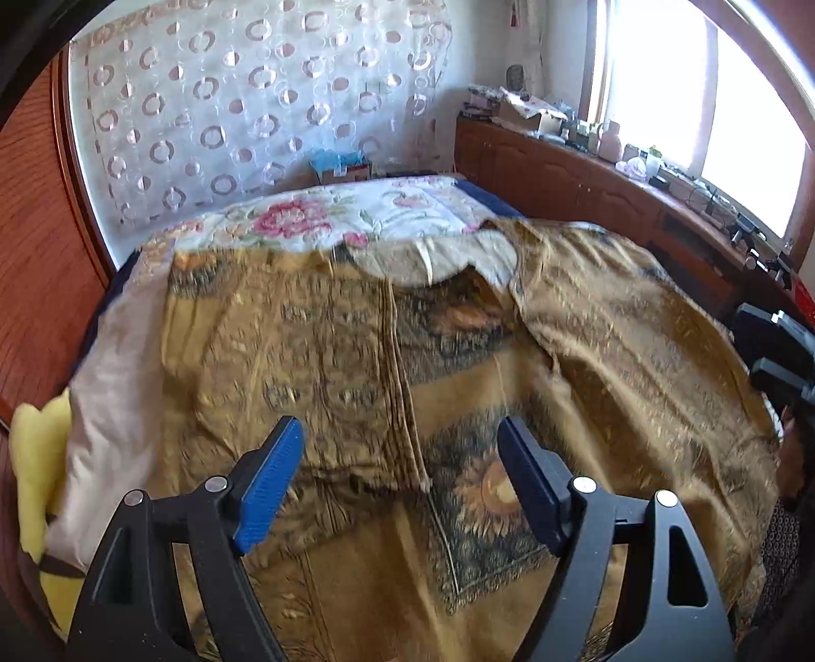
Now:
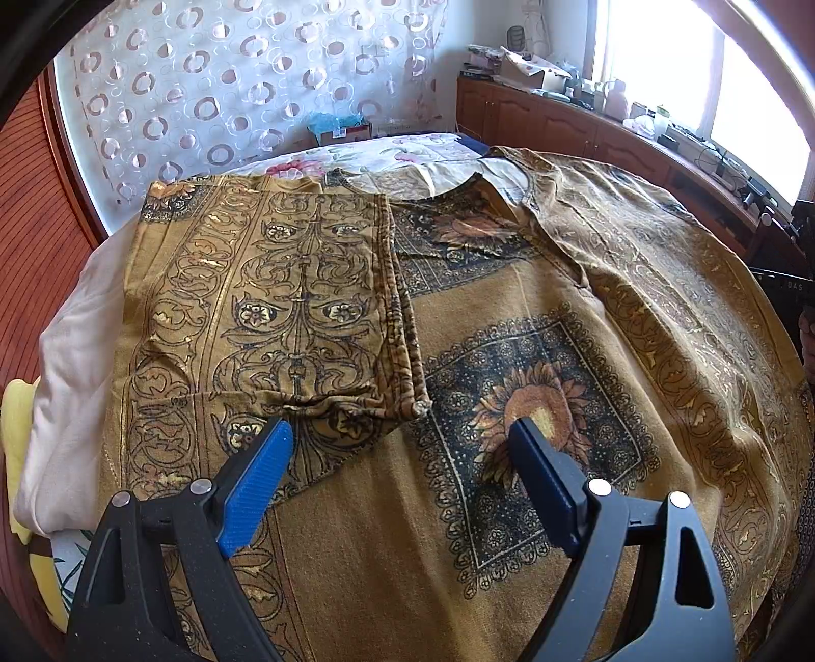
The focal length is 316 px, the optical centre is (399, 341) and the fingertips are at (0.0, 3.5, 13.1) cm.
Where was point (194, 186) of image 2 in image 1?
[216, 260]
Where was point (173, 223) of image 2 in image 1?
[201, 301]
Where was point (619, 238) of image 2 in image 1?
[595, 316]
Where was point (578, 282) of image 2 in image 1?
[550, 369]
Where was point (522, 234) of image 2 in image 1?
[506, 322]
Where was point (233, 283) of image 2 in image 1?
[261, 367]
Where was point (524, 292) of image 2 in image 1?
[503, 381]
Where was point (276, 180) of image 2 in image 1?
[287, 249]
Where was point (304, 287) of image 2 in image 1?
[321, 373]
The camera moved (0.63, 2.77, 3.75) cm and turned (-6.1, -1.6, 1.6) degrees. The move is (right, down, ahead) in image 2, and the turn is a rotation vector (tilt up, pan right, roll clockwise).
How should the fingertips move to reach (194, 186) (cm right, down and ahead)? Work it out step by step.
Same point in image 1: (216, 260)
Lens distortion: too large to triangulate
Estimated depth ~ 17.0 cm
Right of the camera ~ -14.7 cm
Down from the camera ~ -11.1 cm
From the fingertips = (right, down, depth) - fingertips = (-14.7, -11.1, 17.0) - (0.0, 3.5, 13.1) = (-14.7, -14.6, 3.9) cm
Would closing now pinch that exact spot? no
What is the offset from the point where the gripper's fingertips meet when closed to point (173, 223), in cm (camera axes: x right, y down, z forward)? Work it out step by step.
Same point in image 1: (201, 301)
Lens distortion: too large to triangulate
Estimated depth ~ 14.5 cm
Right of the camera ~ -13.7 cm
Down from the camera ~ -7.1 cm
From the fingertips = (right, down, depth) - fingertips = (-13.7, -7.1, 14.5) - (0.0, 3.5, 13.1) = (-13.7, -10.6, 1.4) cm
Would closing now pinch that exact spot? no
